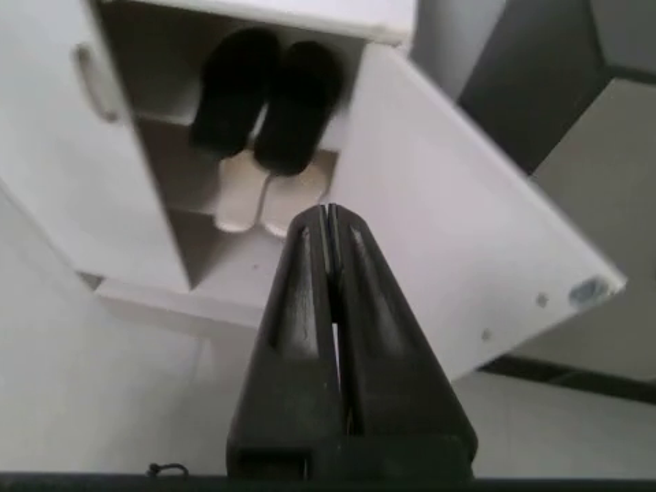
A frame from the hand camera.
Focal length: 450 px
### Verify: the open door at pixel (461, 234) has smaller depth from the camera than the spot at (202, 302).
Yes.

### In this picture, how far from the camera is the spot at (269, 84)? Reply in plain English.
The spot at (269, 84) sits 64.9 centimetres from the camera.

### depth from camera for the spot at (511, 448)
Reply in plain English.
Relative to the camera, the spot at (511, 448) sits at a depth of 111.1 centimetres.

### How far does the spot at (588, 350) lie from the point of view of this shot? Reply in plain English.
The range from the camera to the spot at (588, 350) is 95.0 centimetres.

